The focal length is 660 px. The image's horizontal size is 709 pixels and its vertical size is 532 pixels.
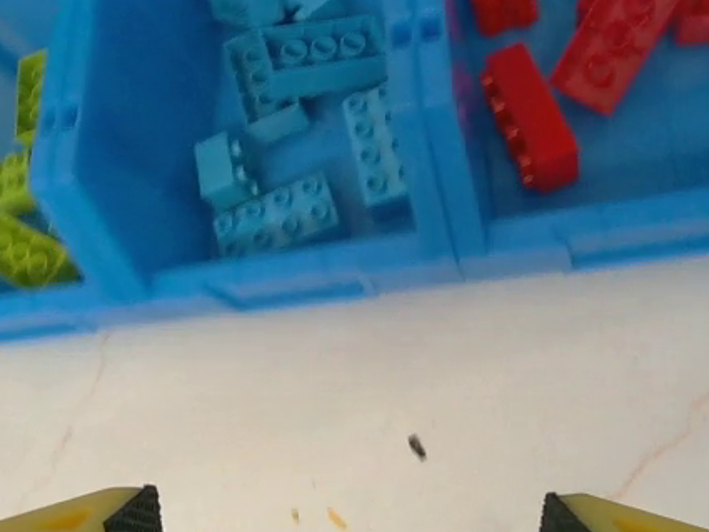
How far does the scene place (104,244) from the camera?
0.915ft

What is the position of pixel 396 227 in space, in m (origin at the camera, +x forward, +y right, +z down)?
(0.328, 0.021, -0.019)

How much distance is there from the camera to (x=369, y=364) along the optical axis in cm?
31.3

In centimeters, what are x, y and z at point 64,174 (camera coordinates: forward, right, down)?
(26.2, -11.7, -3.7)

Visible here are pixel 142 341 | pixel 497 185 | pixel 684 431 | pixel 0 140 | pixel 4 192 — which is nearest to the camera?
pixel 684 431

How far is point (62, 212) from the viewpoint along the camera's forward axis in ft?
0.888

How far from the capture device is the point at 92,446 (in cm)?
34.2

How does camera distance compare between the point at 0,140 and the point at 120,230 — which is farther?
the point at 0,140

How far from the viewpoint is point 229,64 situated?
36.9cm

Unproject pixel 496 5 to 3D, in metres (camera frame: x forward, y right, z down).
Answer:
(0.335, 0.071, -0.131)

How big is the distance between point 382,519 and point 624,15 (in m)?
0.258

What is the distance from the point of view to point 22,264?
37.0cm

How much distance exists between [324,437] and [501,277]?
0.111 meters

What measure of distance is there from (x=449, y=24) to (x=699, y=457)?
0.194 m

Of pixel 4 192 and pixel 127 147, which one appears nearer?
pixel 127 147

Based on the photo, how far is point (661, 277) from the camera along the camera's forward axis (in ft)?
0.944

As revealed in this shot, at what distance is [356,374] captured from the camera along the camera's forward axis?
1.028 ft

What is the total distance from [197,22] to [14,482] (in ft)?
0.915

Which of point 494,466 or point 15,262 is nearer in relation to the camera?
point 494,466

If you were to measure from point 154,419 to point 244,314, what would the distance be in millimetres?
72

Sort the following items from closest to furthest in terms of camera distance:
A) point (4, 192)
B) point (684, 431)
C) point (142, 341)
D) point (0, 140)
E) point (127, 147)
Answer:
1. point (684, 431)
2. point (127, 147)
3. point (142, 341)
4. point (4, 192)
5. point (0, 140)

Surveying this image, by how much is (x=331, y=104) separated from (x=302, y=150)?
1.23 inches

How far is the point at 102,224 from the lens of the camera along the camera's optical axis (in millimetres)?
273
